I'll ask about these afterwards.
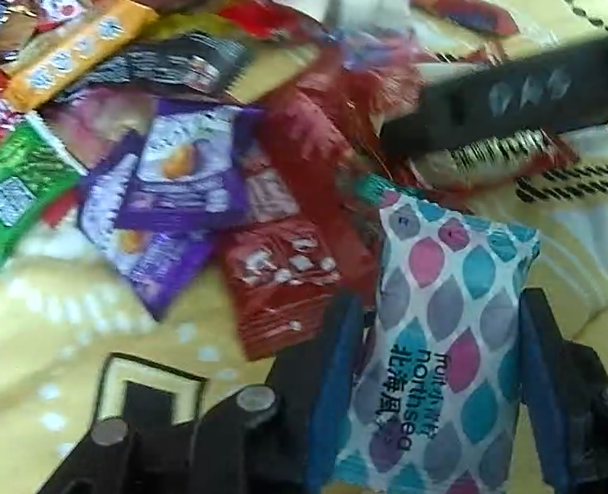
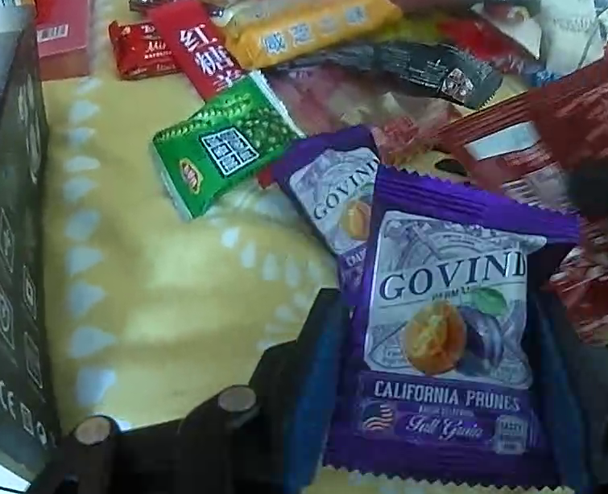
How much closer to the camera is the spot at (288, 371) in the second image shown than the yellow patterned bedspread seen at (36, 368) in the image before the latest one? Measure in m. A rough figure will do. 0.07
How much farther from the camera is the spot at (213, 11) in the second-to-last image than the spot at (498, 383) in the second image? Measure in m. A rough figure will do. 0.17
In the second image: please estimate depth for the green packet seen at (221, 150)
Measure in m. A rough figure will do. 0.21
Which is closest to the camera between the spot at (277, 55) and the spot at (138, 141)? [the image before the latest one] spot at (138, 141)
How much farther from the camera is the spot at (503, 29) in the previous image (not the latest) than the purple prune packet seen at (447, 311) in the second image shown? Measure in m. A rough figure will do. 0.20
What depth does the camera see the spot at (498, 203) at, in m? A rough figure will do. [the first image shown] 0.21
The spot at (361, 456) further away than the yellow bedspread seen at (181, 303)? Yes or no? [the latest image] No
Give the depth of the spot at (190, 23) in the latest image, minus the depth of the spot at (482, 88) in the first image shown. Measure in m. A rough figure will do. 0.13
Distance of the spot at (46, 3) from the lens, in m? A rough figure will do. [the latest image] 0.25
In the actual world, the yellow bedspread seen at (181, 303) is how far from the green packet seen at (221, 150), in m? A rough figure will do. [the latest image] 0.07
